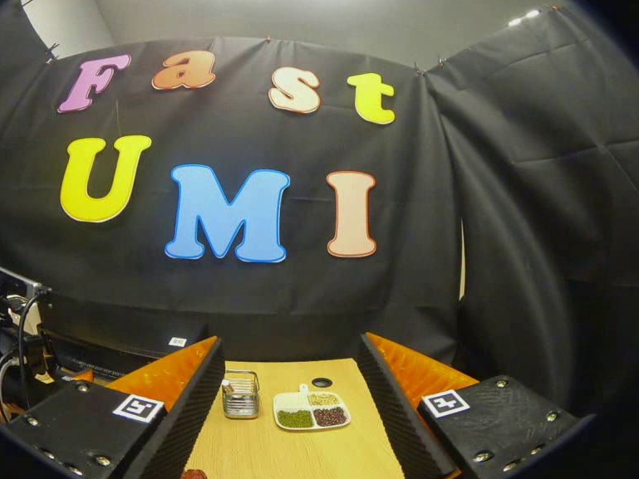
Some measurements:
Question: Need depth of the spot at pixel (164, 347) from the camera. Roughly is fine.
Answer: around 15 inches

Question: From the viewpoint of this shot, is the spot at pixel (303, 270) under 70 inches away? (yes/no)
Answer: yes

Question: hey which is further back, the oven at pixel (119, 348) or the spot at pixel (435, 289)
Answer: the spot at pixel (435, 289)

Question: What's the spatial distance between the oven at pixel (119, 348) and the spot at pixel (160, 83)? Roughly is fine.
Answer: around 38 inches

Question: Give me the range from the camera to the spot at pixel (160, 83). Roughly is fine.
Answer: around 27 inches

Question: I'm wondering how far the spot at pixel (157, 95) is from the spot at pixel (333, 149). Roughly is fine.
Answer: around 27 inches

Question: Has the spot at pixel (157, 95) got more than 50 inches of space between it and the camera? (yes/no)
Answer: no

